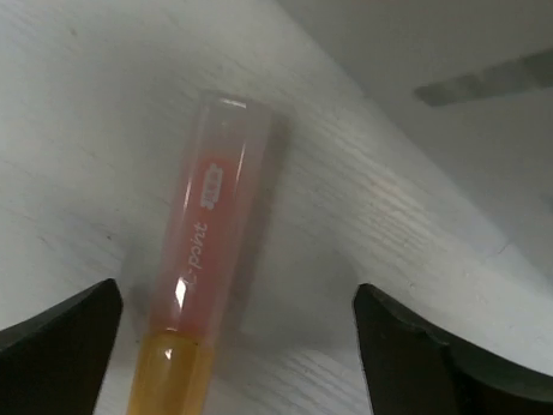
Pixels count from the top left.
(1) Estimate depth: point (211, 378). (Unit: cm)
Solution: Its depth is about 15.6cm.
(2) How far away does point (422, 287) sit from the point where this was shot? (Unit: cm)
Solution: Its depth is about 15.2cm.
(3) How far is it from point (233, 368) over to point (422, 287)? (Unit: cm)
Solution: Around 6.8cm, point to point.
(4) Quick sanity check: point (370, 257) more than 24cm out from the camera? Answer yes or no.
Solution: no
